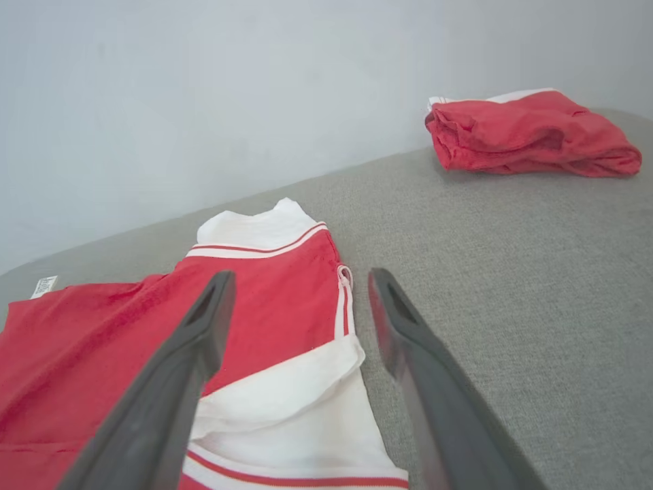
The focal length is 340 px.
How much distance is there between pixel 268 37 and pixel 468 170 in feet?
1.263

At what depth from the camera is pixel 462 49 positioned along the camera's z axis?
21.63 inches

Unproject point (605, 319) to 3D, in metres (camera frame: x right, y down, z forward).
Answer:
(0.166, 0.044, 0.196)

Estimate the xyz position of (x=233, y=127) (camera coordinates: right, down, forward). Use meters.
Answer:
(-0.167, -0.210, 0.606)

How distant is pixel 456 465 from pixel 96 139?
753 mm

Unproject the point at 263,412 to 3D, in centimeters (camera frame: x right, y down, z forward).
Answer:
(-3.7, 9.7, 18.6)

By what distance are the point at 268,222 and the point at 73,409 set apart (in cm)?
24.7

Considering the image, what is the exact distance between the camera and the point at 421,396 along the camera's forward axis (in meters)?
0.068

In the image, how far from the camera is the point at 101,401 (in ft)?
0.771

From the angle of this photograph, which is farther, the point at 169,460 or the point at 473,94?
the point at 473,94

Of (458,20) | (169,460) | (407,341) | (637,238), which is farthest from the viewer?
(458,20)

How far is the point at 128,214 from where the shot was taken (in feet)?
2.283

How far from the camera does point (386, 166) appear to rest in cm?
44.0

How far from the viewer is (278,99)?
1.909 feet

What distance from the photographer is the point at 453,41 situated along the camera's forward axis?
0.544m

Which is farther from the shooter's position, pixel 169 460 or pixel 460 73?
pixel 460 73

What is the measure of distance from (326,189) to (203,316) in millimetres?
352

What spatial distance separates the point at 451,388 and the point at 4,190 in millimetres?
934

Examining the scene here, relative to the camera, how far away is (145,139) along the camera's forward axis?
612 millimetres

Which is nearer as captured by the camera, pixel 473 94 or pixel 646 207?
pixel 646 207

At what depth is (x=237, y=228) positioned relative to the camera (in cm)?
36.9

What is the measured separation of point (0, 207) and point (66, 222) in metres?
0.146

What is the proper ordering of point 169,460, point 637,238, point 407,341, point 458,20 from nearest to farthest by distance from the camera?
point 169,460, point 407,341, point 637,238, point 458,20
